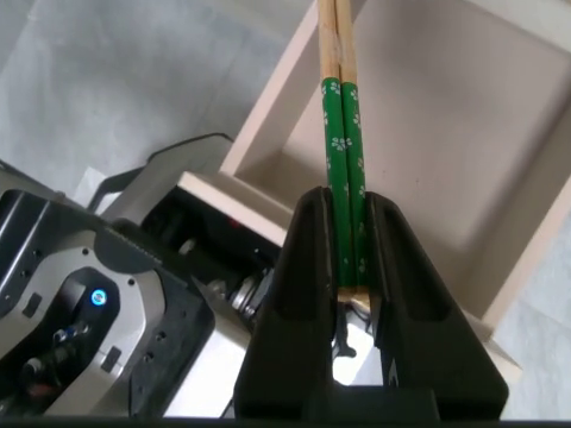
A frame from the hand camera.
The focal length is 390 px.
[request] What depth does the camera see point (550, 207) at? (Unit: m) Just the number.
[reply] 0.39
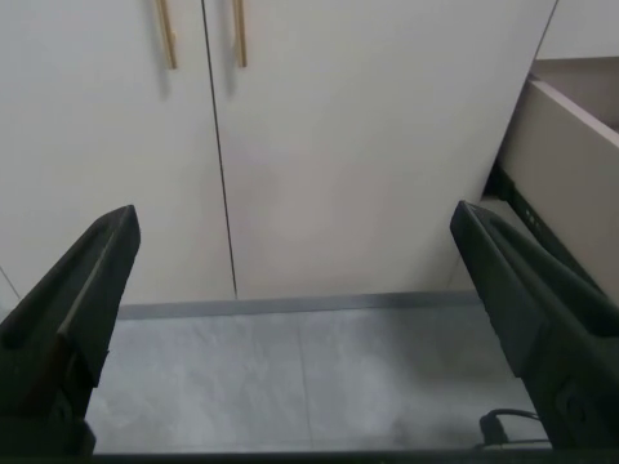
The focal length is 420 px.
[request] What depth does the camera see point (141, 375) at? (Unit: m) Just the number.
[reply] 0.78
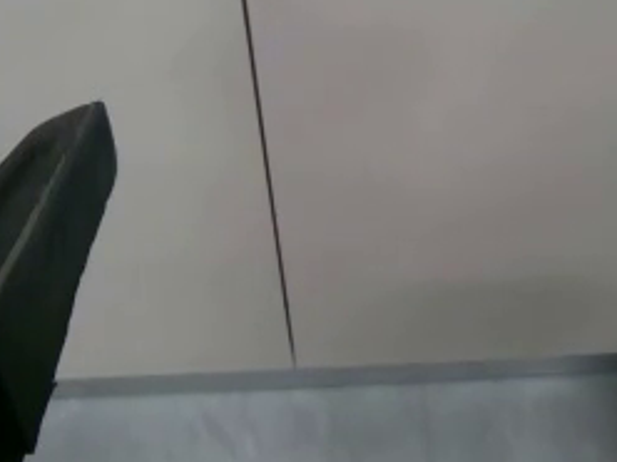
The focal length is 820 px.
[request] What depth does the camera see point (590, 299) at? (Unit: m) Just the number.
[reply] 0.68
